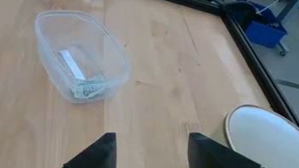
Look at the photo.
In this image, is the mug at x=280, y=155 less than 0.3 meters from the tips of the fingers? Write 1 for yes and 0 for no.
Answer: 1
